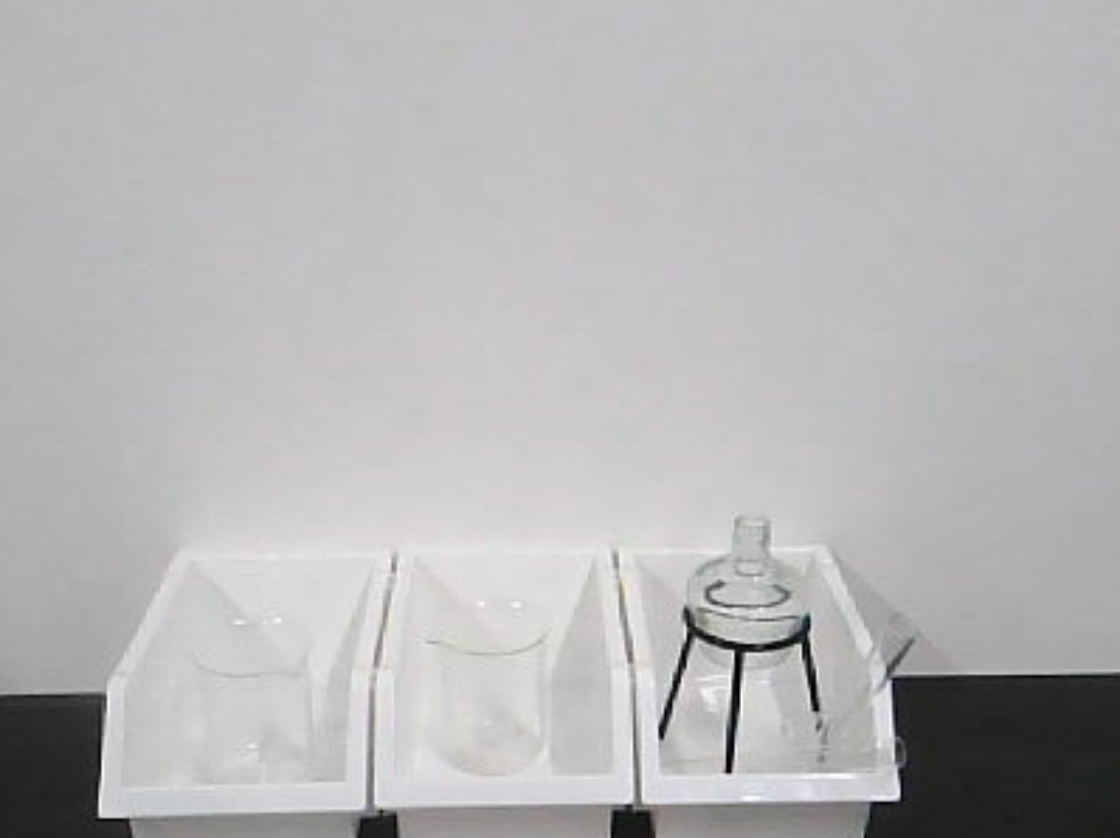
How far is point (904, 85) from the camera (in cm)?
88.6
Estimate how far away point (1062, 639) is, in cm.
106.0
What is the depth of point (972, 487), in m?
0.990
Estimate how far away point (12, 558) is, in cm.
99.5
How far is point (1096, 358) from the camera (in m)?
0.971
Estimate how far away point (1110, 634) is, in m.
1.060
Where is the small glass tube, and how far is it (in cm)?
(879, 679), 83.7 cm
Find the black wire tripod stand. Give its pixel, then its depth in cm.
(735, 676), 102.0 cm
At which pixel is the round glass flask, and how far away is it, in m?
(752, 594), 0.893 m
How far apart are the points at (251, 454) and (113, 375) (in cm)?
10.5
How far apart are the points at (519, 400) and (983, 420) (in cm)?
32.5
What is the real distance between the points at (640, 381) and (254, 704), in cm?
35.9
